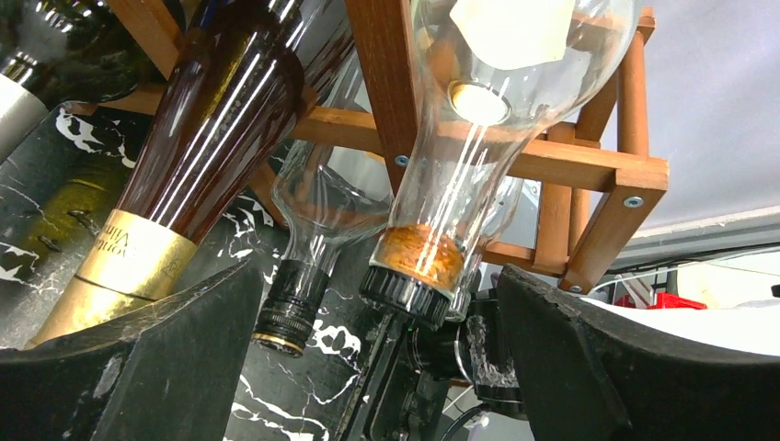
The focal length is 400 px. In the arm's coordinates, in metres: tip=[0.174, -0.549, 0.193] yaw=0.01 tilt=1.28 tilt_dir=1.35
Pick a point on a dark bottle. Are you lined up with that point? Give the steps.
Dark bottle: pixel (269, 46)
Where the gripper would land, going straight down: (288, 295)
Error right in the picture ~ -0.045 m
Error up in the picture ~ 0.089 m
Picture right, in the arm's axes = (cos(yaw), sin(yaw)) = (cos(0.01), sin(0.01)) = (1.000, 0.010)
Picture up, in the arm's axes = (-sin(yaw), cos(yaw)) = (-0.010, 1.000)
Move = error right * picture right + error up * picture up = -0.045 * (1.000, 0.010) + 0.089 * (-0.010, 1.000) = (-0.046, 0.089) m
Goal = tip + move = (0.174, -0.549) + (-0.046, 0.089) = (0.128, -0.460) m
Length of the move = sqrt((-0.046)**2 + 0.089**2) = 0.100 m
Lined up (within 0.02 m)? 0.100 >= 0.02, so no
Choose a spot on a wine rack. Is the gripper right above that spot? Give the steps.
Wine rack: pixel (564, 160)
Where the gripper would land, going straight down: (288, 295)
Error right in the picture ~ 0.074 m
Error up in the picture ~ 0.053 m
Picture right, in the arm's axes = (cos(yaw), sin(yaw)) = (cos(0.01), sin(0.01)) = (1.000, 0.010)
Picture up, in the arm's axes = (-sin(yaw), cos(yaw)) = (-0.010, 1.000)
Move = error right * picture right + error up * picture up = 0.074 * (1.000, 0.010) + 0.053 * (-0.010, 1.000) = (0.073, 0.054) m
Goal = tip + move = (0.174, -0.549) + (0.073, 0.054) = (0.247, -0.495) m
Length of the move = sqrt(0.073**2 + 0.054**2) = 0.091 m
Lined up (within 0.02 m)? 0.091 >= 0.02, so no
